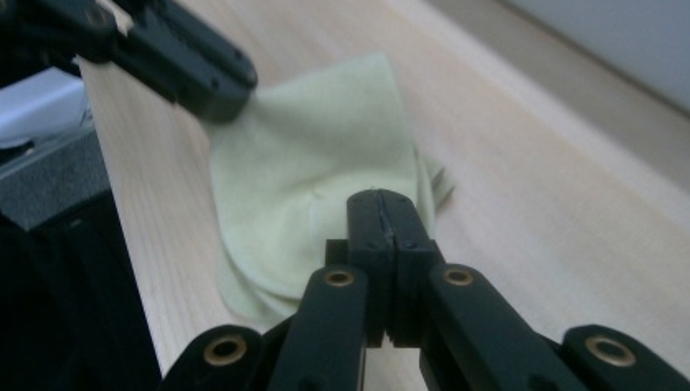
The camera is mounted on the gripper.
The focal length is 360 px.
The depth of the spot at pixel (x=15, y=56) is 9.5 centimetres.
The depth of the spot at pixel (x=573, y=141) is 15.7 centimetres.
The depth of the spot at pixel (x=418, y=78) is 18.8 centimetres.
